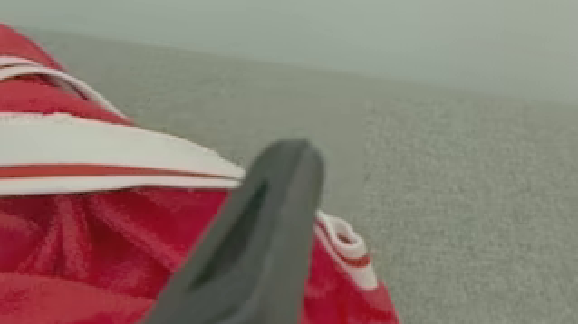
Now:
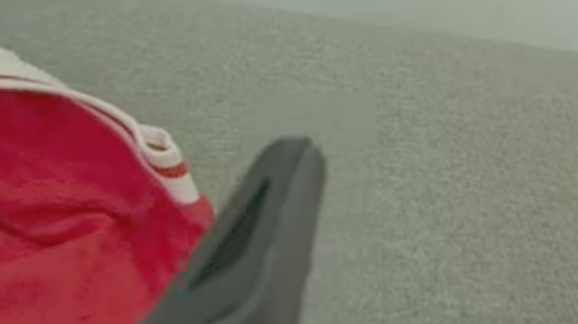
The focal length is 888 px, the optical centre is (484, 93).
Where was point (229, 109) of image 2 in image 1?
[377, 187]
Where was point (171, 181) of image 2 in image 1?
[356, 270]
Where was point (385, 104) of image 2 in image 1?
[515, 179]
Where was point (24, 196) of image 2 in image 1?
hidden
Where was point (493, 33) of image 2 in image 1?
out of view
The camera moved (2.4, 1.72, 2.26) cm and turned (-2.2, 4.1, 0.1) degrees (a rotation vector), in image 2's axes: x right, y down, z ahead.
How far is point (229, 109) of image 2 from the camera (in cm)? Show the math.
Match in image 1: (377, 187)
Lens distortion: small
With the camera's turn undone = (377, 187) rotated by (2.2, -4.1, -0.1) degrees = (312, 154)
Parallax in x = 312 - 229 = 83 px
Pixels from centre = 312 - 484 = -172 px
Depth = (focal length * move right - pixels from centre * move ahead) / parallax = (888 * 2.4 - (-172) * 2.26) / 83 = (2131.2 - (-388.72)) / 83 = 2519.92 / 83 = 30.4 cm
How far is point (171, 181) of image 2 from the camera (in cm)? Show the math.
Match in image 1: (356, 270)
Lens distortion: small
With the camera's turn undone = (356, 270) rotated by (2.2, -4.1, -0.1) degrees = (292, 237)
Parallax in x = 292 - 171 = 121 px
Pixels from centre = 292 - 484 = -192 px
Depth = (focal length * move right - pixels from centre * move ahead) / parallax = (888 * 2.4 - (-192) * 2.26) / 121 = (2131.2 - (-433.92)) / 121 = 2565.12 / 121 = 21.2 cm
